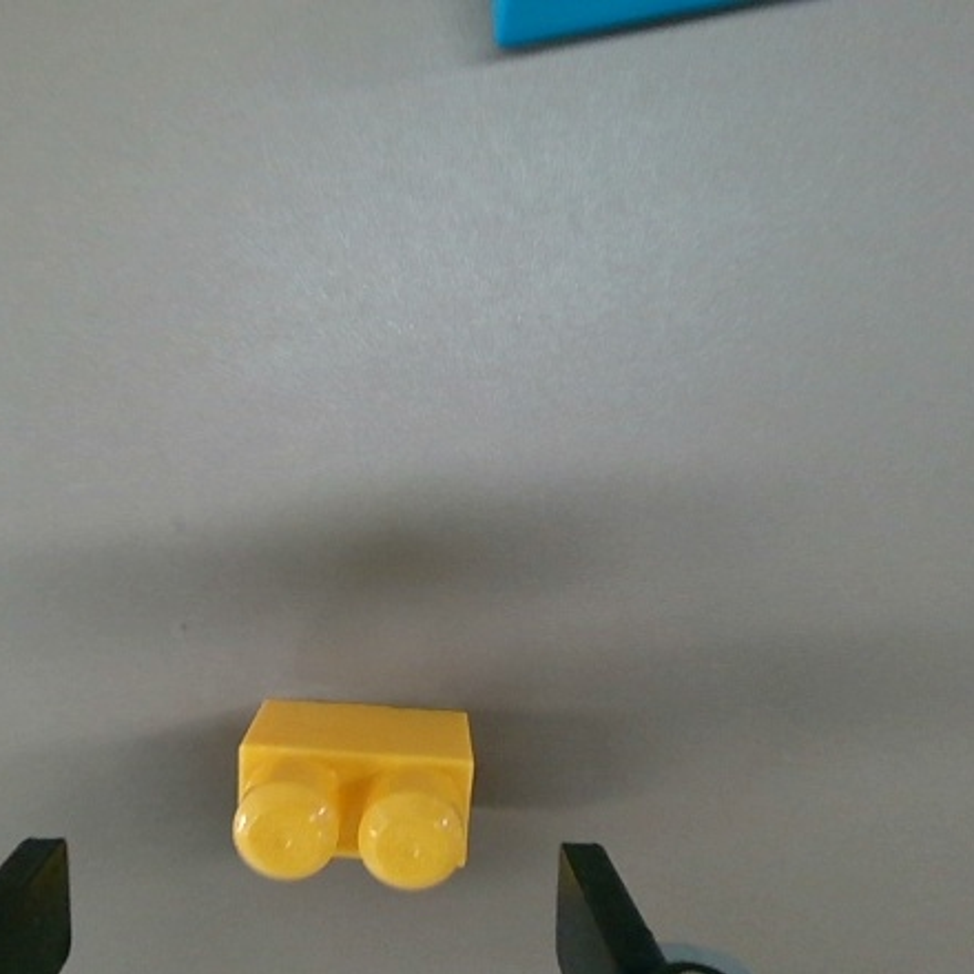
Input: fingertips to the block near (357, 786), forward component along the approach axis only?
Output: Still 6.9 cm.
